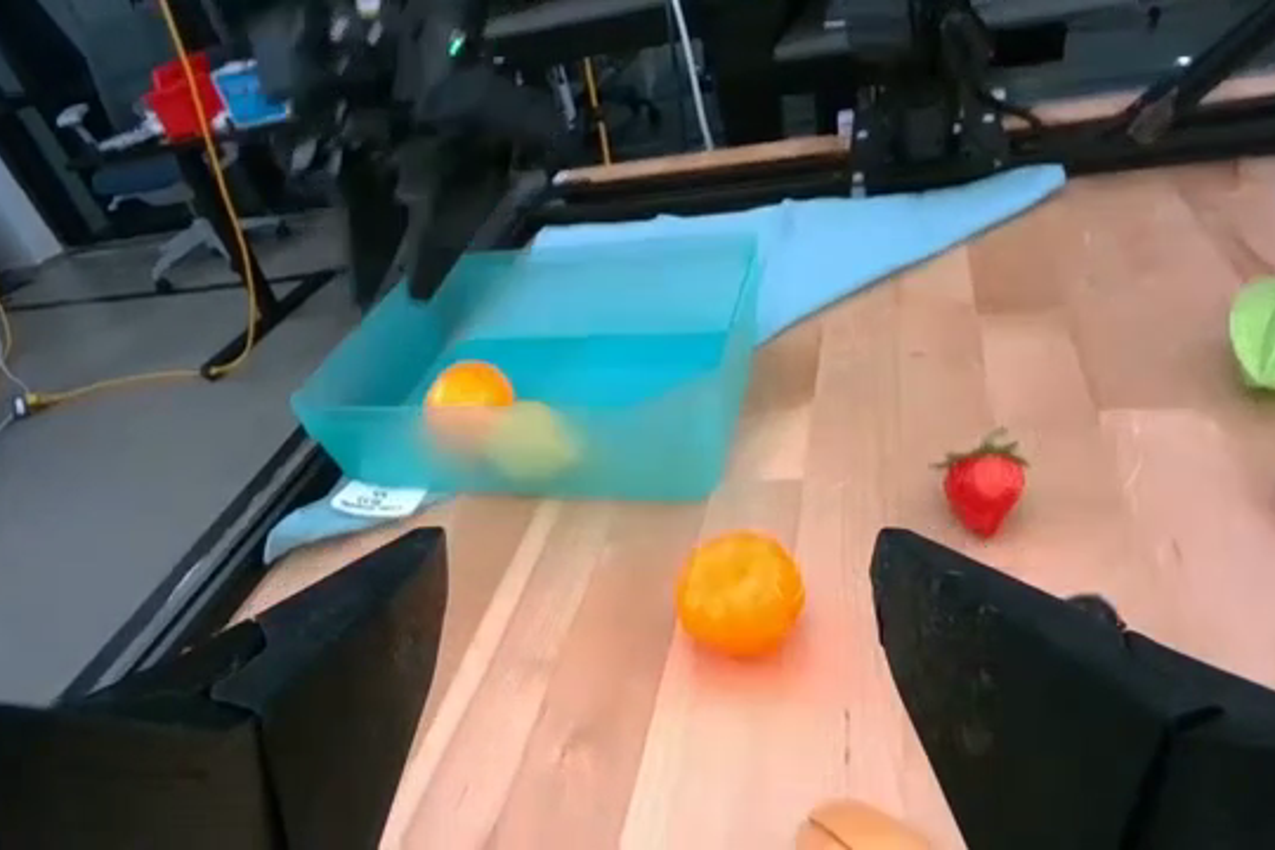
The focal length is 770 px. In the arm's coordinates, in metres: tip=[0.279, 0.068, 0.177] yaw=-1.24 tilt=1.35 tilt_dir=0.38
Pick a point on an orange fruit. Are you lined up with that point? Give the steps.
Orange fruit: pixel (742, 579)
Going straight down, the gripper lands: below the image
Offset right in the image ≈ 0.016 m
Offset up in the image ≈ 0.137 m
Image right, in the arm's axes = (cos(yaw), sin(yaw)) = (cos(-1.24), sin(-1.24)) = (0.325, -0.946)
Image up, in the arm's axes = (-sin(yaw), cos(yaw)) = (0.946, 0.325)
Move = offset right * image right + offset up * image up = 0.016 * (0.325, -0.946) + 0.137 * (0.946, 0.325) = (0.135, 0.029) m
Target = tip + move = (0.279, 0.068) + (0.135, 0.029) = (0.414, 0.097) m
Distance to move = sqrt(0.135^2 + 0.029^2) = 0.138 m
Lined up (within 0.02 m)? 0.138 >= 0.02, so no
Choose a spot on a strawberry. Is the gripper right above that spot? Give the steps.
Strawberry: pixel (983, 473)
Going straight down, the gripper lands: below the image
Offset right in the image ≈ 0.127 m
Offset up in the image ≈ 0.185 m
Image right, in the arm's axes = (cos(yaw), sin(yaw)) = (cos(-1.24), sin(-1.24)) = (0.325, -0.946)
Image up, in the arm's axes = (-sin(yaw), cos(yaw)) = (0.946, 0.325)
Move = offset right * image right + offset up * image up = 0.127 * (0.325, -0.946) + 0.185 * (0.946, 0.325) = (0.216, -0.060) m
Target = tip + move = (0.279, 0.068) + (0.216, -0.060) = (0.495, 0.008) m
Distance to move = sqrt(0.216^2 + (-0.060)^2) = 0.224 m
Lined up (within 0.02 m)? 0.224 >= 0.02, so no
